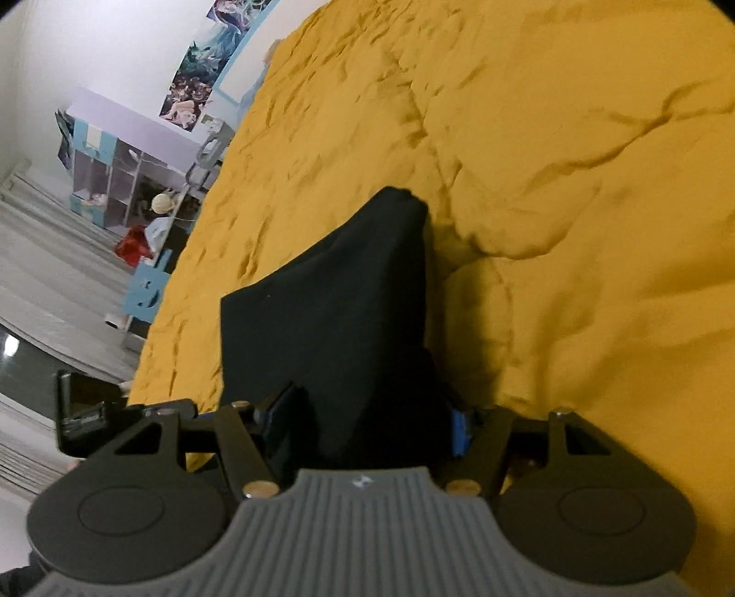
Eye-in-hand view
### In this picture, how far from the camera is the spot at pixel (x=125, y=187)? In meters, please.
approx. 2.322 m

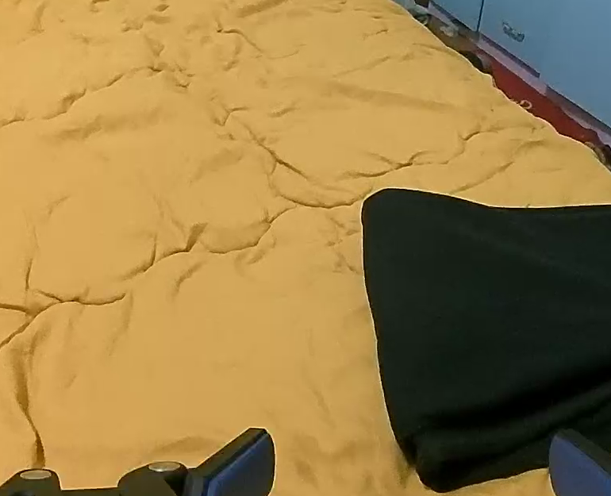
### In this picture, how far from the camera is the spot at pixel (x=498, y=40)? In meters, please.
approx. 1.890 m

